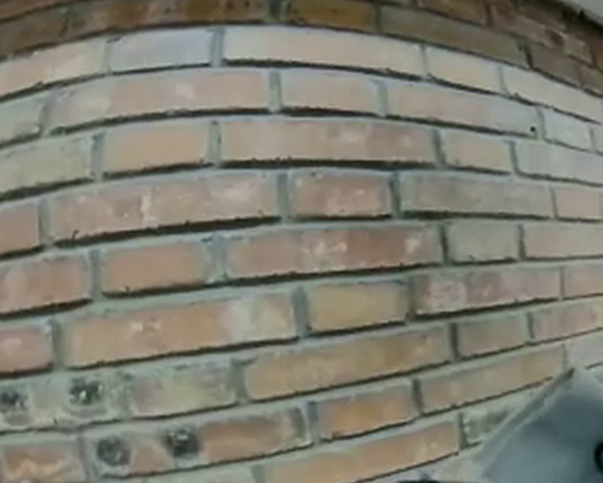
Prompt: Give the depth of the cloth @ (563, 429) relative to the camera.
Response: 13.9 centimeters.

Prompt: Give the depth of the spot at pixel (95, 391) relative to the camera.
Response: 31.2 centimeters.

Prompt: Give the depth of the spot at pixel (452, 466) relative to the camera.
Response: 32.6 centimeters.

Prompt: Give the depth of the spot at pixel (132, 100) relative to the camera.
Response: 35.9 centimeters.

Prompt: Give the depth of the spot at pixel (543, 402) relative to the camera.
Response: 14.6 centimeters.

Prompt: Give the depth of the spot at pixel (398, 240) relative to the camera.
Response: 36.5 centimeters.

Prompt: Q: distance between the spot at pixel (543, 402) and the cloth @ (563, 429)?
Response: 2.4 centimeters.

Prompt: What's the depth of the spot at pixel (285, 380) in this frame?
Response: 33.0 centimeters.

